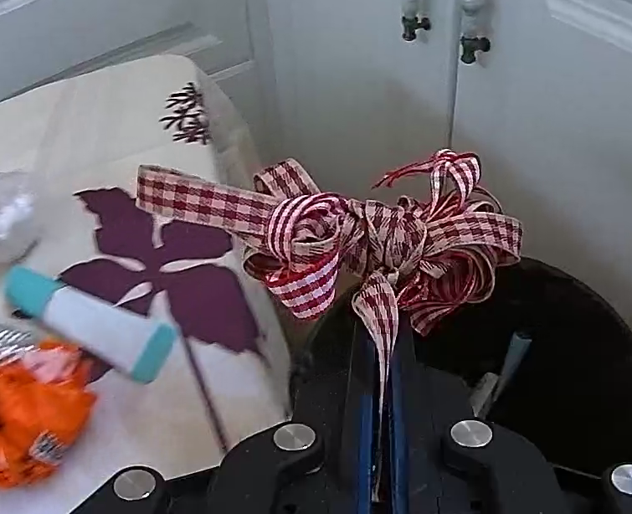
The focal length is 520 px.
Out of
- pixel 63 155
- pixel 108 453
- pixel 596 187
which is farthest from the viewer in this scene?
pixel 596 187

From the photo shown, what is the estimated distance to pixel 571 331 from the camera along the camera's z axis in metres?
0.411

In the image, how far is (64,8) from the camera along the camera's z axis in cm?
56.4

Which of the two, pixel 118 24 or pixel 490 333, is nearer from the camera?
pixel 490 333

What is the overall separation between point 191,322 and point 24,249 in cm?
10.3

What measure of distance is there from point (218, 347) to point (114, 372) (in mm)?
42

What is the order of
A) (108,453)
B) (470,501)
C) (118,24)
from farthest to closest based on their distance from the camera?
(118,24) > (108,453) > (470,501)

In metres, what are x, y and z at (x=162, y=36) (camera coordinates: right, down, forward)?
(-0.232, -0.314, 0.678)

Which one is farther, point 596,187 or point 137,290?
point 596,187

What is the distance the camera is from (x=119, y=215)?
0.239 m

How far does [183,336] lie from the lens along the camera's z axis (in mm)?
186

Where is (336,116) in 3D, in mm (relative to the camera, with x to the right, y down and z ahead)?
(27, -201, 721)

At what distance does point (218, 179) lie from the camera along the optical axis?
0.258 metres

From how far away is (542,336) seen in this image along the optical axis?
437 millimetres

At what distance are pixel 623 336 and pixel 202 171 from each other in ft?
1.112

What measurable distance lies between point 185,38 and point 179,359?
0.650 metres

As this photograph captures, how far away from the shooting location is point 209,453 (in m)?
0.156

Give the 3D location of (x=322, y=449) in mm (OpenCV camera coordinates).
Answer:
(0, 31, 80)

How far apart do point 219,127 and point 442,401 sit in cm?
37.8

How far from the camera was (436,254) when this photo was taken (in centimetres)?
11.9

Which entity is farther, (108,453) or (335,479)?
(108,453)

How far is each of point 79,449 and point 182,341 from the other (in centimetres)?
5.7

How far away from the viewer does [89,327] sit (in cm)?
18.5
